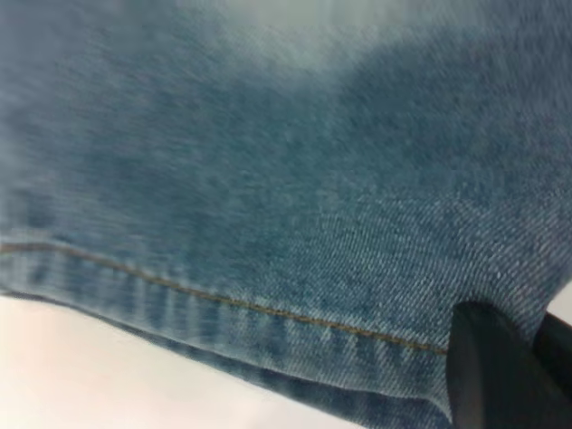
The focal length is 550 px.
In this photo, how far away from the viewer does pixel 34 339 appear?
0.708 ft

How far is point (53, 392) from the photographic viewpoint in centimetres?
22.0

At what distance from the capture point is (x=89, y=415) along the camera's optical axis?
0.221 metres

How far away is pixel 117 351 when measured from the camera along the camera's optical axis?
8.32 inches

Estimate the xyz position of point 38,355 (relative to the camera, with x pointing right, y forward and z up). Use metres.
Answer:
(-0.096, 0.218, -0.055)

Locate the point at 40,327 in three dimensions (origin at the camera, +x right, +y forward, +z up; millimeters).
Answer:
(-94, 214, -43)

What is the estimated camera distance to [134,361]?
0.693 ft

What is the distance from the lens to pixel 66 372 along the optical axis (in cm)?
21.7

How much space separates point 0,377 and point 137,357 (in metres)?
0.060

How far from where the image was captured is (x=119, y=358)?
21.2 centimetres

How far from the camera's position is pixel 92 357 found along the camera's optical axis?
0.701ft

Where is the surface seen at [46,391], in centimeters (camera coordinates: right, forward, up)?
(-9.4, 22.1, -7.0)

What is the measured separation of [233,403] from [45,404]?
77mm

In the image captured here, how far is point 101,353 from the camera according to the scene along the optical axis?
8.37 inches
